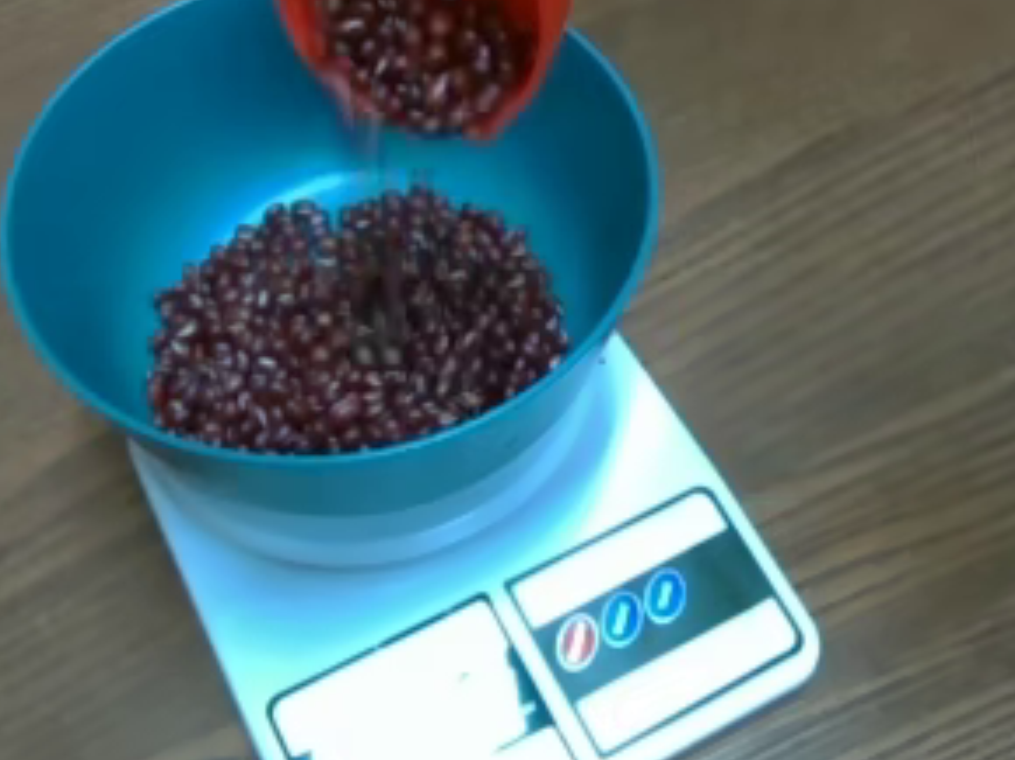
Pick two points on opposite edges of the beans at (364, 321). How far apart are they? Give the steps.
True span ≈ 11.9 cm
Edges: (152, 347), (555, 298)
Span in pixels = √((555 - 152)² + (347 - 298)²) = 406 px
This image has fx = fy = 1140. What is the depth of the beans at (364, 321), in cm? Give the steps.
Depth = focal length × true span / span in pixels = 1140 × 11.9 / 406 = 33.4 cm
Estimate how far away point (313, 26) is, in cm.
25.6
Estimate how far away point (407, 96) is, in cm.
25.3
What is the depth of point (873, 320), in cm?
39.5
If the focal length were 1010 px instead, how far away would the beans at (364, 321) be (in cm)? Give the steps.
Depth = focal length × true span / span in pixels = 1010 × 11.9 / 406 = 29.6 cm
